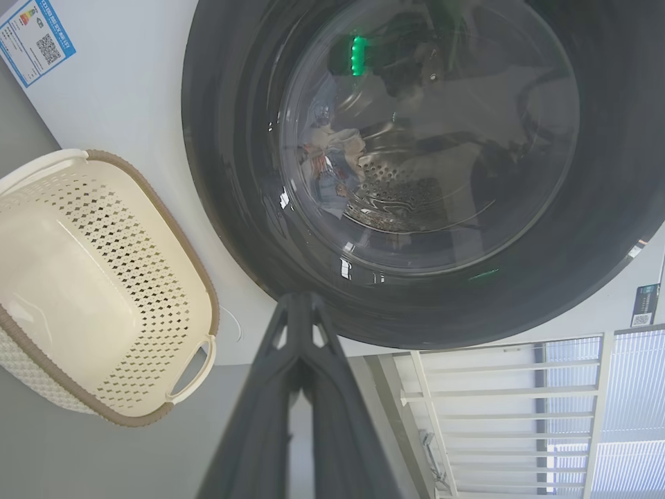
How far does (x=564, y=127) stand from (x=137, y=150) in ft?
1.482

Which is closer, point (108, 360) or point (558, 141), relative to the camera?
point (558, 141)

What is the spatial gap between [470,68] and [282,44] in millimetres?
177

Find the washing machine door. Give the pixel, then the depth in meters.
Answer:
[628, 174], 0.294 meters

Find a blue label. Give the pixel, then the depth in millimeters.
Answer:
(31, 38), 334 millimeters

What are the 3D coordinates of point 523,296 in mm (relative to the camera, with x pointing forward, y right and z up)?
(373, 205, -51)

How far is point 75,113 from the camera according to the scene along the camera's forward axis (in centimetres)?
37.6

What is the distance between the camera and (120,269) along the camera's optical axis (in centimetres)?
46.1

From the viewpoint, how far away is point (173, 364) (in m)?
0.428

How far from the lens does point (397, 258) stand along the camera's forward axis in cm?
42.1

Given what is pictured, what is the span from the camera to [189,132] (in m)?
0.332

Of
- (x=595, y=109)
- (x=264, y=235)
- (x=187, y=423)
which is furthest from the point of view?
(x=187, y=423)

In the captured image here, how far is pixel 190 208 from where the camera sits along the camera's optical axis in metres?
0.422

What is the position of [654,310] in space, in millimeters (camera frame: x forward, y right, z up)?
(404, 379, -72)

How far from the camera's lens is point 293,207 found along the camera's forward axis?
0.395 m

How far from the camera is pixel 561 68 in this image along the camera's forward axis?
28.2cm

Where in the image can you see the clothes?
[331,163]

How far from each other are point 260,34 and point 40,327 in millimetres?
410

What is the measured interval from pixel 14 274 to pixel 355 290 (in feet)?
1.319

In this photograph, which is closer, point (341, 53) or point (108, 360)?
point (341, 53)
